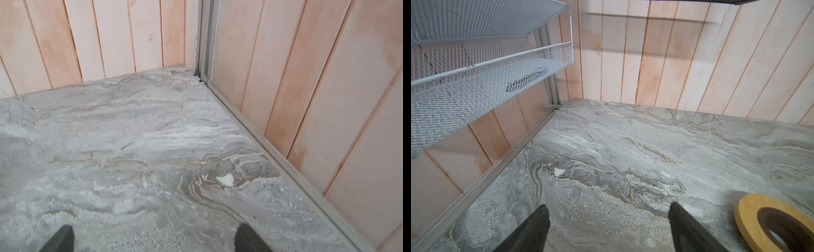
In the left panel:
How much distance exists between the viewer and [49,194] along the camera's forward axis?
9.93 inches

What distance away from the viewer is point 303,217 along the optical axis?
0.276m

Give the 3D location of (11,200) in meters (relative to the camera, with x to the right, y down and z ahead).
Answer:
(-0.231, 0.087, 0.239)

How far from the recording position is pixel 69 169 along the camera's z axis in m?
0.283

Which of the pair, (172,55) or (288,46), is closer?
(288,46)

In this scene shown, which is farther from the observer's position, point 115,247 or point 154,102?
point 154,102

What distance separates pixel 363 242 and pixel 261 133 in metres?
0.188

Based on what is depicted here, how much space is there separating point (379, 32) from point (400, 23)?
16mm

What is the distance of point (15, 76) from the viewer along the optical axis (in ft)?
1.240

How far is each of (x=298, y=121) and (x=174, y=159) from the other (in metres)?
0.191

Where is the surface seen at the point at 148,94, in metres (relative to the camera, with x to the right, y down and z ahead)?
(-0.108, -0.059, 0.429)

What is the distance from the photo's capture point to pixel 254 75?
426 millimetres

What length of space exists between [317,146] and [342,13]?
15.7cm

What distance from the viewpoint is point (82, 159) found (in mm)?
297

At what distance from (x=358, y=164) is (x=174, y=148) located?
0.219 meters

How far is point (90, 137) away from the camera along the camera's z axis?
0.330 m

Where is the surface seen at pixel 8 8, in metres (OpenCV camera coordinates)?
(-0.337, -0.193, 0.320)

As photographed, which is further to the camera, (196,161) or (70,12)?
(70,12)

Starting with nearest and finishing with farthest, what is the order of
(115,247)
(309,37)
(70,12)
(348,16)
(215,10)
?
1. (115,247)
2. (348,16)
3. (309,37)
4. (70,12)
5. (215,10)

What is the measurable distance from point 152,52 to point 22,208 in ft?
1.205

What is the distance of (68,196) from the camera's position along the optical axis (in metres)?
0.254

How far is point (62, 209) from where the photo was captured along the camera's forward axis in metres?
0.241

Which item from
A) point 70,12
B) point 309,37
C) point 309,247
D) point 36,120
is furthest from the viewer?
point 70,12
